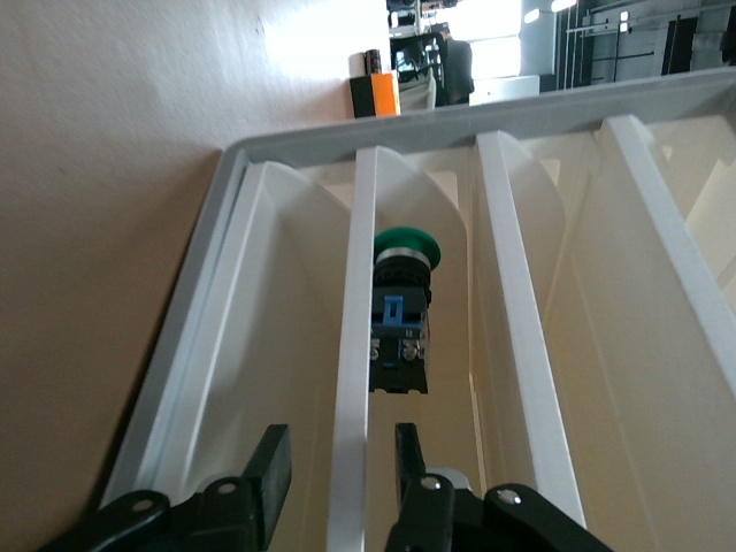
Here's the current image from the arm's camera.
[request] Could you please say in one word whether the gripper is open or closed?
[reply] Open
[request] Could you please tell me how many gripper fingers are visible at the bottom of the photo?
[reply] There are two gripper fingers visible.
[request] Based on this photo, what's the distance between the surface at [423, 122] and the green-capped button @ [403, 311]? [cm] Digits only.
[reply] 11.2
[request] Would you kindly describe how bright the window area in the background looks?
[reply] Very bright and overexposed.
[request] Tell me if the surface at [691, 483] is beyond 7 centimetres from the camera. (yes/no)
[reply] Yes
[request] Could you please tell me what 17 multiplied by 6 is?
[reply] 17 multiplied by 6 is 102.
